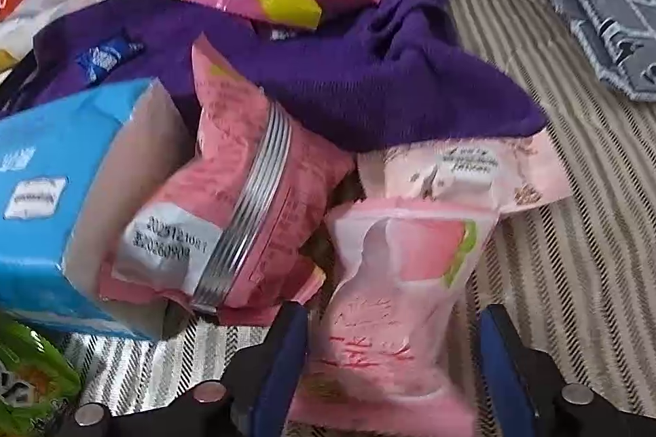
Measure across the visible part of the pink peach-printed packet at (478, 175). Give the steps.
Real span ~ 8.0 cm
Edges: (364, 188), (564, 167)
Span in the image = sqrt((564 - 364)**2 + (188 - 167)**2) = 201 px
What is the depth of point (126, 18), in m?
0.28
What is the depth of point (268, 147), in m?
0.11
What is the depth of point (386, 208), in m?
0.12
